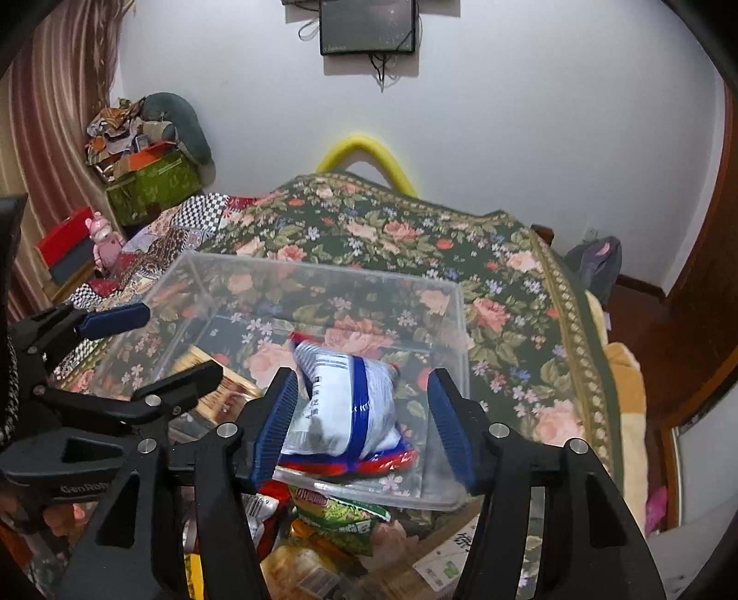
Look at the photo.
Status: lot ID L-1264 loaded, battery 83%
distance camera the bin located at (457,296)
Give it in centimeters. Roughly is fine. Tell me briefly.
It's about 20 centimetres away.
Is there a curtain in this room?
Yes, a striped curtain hangs on the left side.
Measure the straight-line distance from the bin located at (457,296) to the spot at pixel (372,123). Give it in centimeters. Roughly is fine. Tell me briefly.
It's about 120 centimetres.
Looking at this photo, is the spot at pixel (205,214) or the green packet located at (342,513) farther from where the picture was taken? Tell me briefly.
The spot at pixel (205,214) sits farther back.
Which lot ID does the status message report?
Lot ID L-1264
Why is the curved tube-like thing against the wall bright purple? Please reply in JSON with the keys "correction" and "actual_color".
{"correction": "The curved thing against the wall is not purple, and the photo doesn't show why its color was chosen.", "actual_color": "yellow"}
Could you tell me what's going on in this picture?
Black gripper jaws with blue pads are held over a clear plastic box containing a white and blue packet, on a bed with a dark green floral cover and more packaged items nearby.
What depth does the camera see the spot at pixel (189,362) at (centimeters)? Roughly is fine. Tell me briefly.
Close to 18 centimetres.
